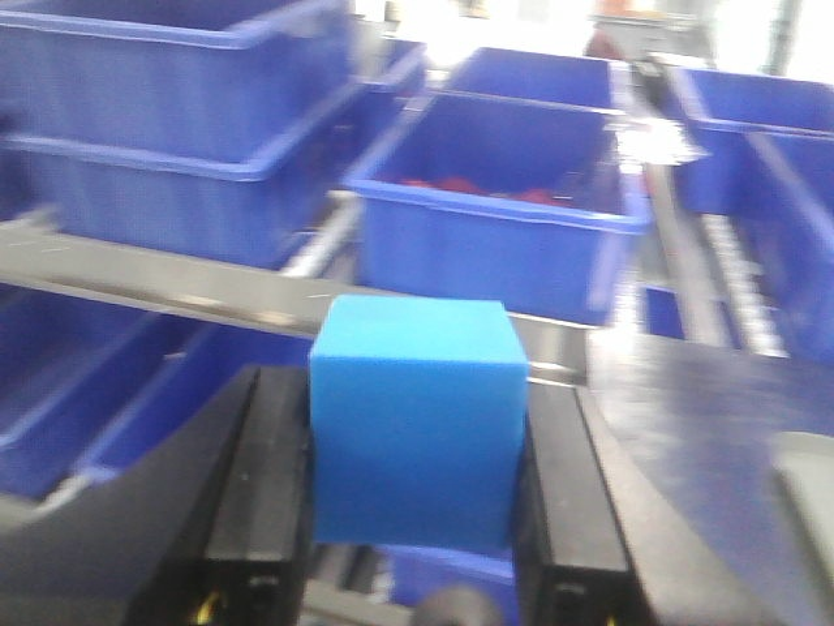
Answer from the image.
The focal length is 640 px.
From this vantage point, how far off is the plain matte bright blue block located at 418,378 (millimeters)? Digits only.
99
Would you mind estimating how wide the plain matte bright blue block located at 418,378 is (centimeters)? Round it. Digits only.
3
